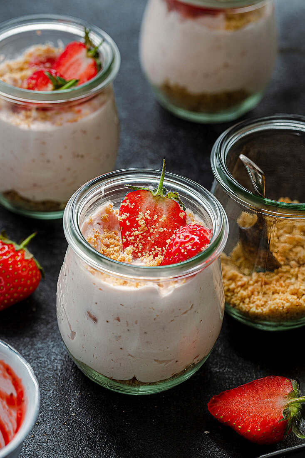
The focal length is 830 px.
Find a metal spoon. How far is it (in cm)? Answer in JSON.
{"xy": [259, 228], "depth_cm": 37.8}
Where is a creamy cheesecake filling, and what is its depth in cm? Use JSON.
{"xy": [135, 312], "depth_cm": 32.5}
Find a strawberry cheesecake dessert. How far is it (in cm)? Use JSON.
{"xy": [141, 280], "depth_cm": 32.1}
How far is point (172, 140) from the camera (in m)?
0.511
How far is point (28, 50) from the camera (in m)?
0.458
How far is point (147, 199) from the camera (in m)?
0.352
